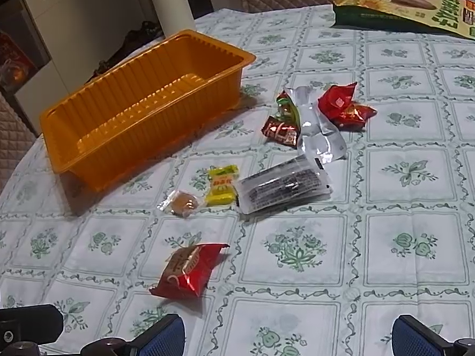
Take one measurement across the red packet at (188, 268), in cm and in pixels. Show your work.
Actual span ≈ 3.5 cm
Edge pixels: (170, 258), (208, 279)
Apparent span = sqrt((208 - 170)^2 + (279 - 258)^2) = 43 px
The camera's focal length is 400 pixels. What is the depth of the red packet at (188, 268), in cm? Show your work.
Distance from the camera = focal length * actual span / apparent span = 400 * 3.5 / 43 = 32.6 cm
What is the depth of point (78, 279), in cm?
36.0
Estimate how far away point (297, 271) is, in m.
0.323
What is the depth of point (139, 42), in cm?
272.6
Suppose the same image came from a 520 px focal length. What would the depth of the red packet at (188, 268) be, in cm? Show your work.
Distance from the camera = focal length * actual span / apparent span = 520 * 3.5 / 43 = 42.3 cm
